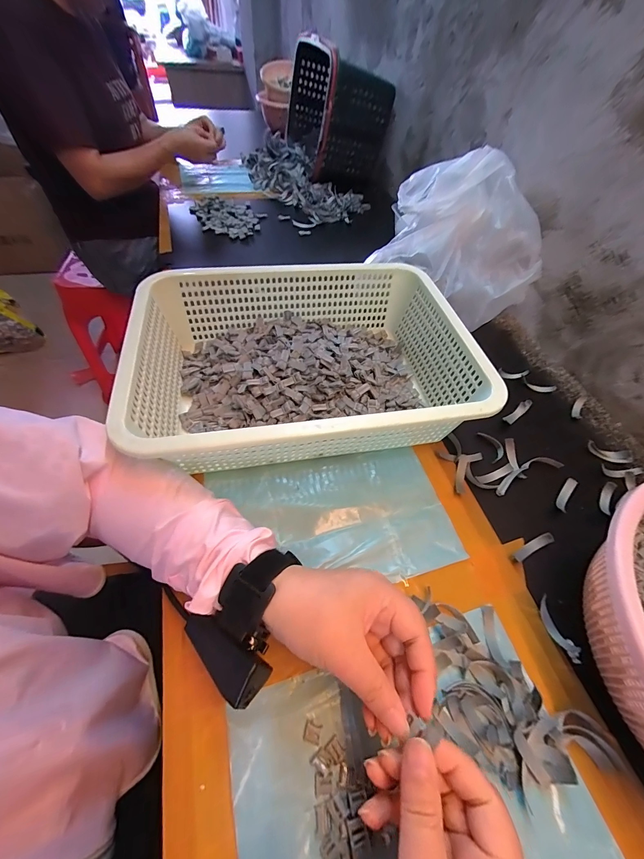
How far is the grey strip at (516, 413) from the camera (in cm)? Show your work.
Endpoints: (505, 422), (531, 400)
Physical size ≈ 4.6 cm
Size in the image = √((531 − 505)² + (422 − 400)²) = 34 px
Focal length ≈ 320 px
Depth = focal length × physical size / size in the image = 320 × 4.6 / 34 = 43.3 cm
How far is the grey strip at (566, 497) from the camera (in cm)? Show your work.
Endpoints: (573, 478), (558, 510)
Physical size ≈ 3.9 cm
Size in the image = √((573 − 558)² + (510 − 478)²) = 35 px
Depth = focal length × physical size / size in the image = 320 × 3.9 / 35 = 35.7 cm
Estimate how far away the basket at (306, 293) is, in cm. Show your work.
Endpoints: (107, 408), (508, 391)
Physical size ≈ 48.4 cm
Size in the image = √((508 − 107)² + (408 − 391)²) = 401 px
Depth = focal length × physical size / size in the image = 320 × 48.4 / 401 = 38.6 cm
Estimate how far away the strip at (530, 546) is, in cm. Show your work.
Endpoints: (513, 560), (552, 535)
Physical size ≈ 4.7 cm
Size in the image = √((552 − 513)² + (560 − 535)²) = 46 px
Depth = focal length × physical size / size in the image = 320 × 4.7 / 46 = 32.7 cm
